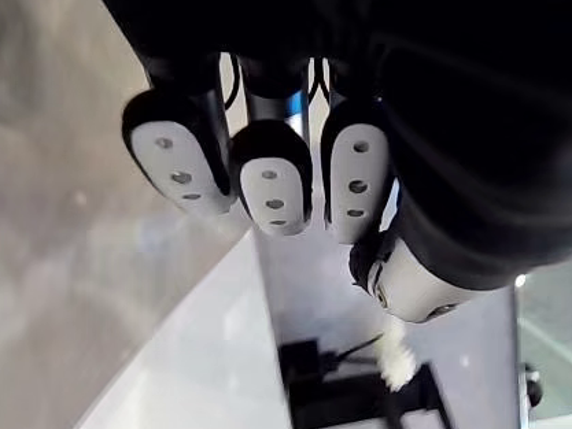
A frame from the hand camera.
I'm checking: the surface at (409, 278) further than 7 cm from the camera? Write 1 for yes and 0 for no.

1

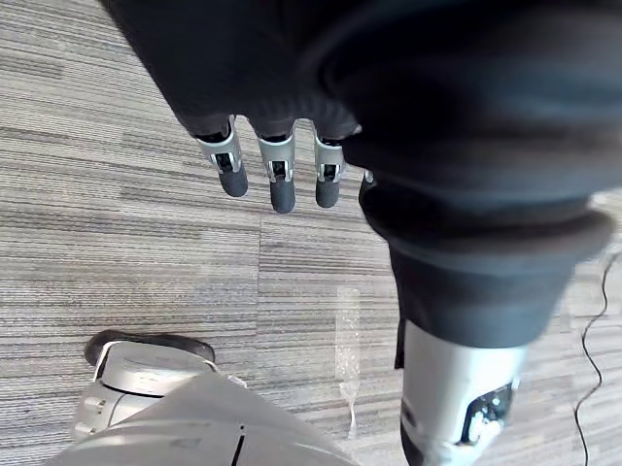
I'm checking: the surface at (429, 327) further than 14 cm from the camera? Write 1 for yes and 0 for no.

0

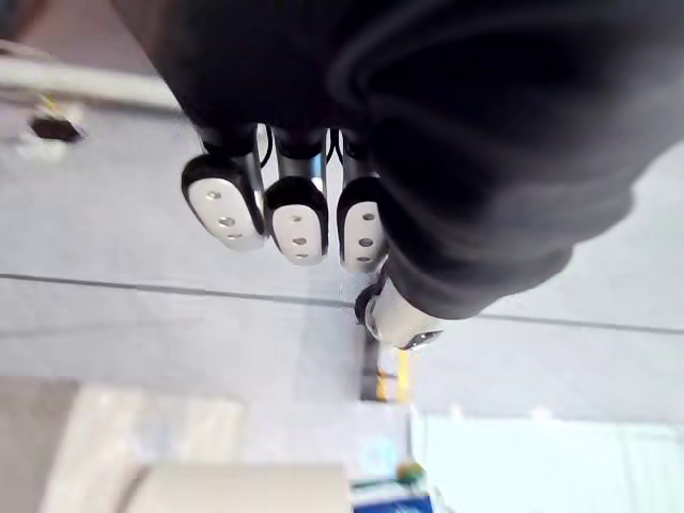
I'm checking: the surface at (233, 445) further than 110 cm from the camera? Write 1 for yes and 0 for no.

0

